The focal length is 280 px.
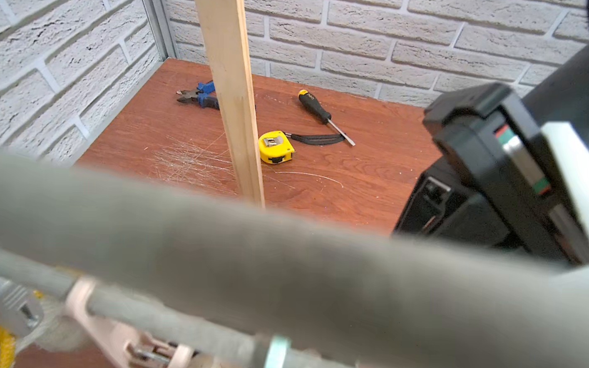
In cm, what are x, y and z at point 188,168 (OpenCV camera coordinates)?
(-17.2, -2.2, 46.6)

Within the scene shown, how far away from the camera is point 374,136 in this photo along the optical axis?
21.18 inches

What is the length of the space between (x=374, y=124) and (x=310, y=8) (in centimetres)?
25.1

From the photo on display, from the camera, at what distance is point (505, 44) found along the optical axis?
0.535 m

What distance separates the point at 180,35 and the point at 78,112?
29.5 cm

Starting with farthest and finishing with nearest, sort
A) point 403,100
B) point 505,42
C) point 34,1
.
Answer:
point 403,100 → point 505,42 → point 34,1

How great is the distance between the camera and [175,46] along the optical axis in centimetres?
70.2

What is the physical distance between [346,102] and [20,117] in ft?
1.754

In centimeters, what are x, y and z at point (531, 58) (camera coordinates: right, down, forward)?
(45.8, -22.5, 54.0)

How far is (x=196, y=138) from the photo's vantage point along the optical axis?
0.510 m

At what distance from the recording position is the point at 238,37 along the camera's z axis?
18.7 cm

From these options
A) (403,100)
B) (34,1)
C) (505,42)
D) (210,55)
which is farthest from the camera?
(403,100)

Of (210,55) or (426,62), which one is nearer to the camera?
(210,55)

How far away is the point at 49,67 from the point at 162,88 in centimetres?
18.0

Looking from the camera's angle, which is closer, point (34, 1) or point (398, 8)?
point (34, 1)

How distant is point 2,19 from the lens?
1.253 ft

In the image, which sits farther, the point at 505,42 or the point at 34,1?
the point at 505,42

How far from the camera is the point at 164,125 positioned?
0.528 metres

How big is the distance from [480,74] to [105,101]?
750mm

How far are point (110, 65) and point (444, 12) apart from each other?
634 millimetres

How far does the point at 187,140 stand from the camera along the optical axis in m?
0.505

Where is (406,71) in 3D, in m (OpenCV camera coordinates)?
(0.243, -0.227, 0.614)

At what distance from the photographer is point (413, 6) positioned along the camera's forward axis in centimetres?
52.8
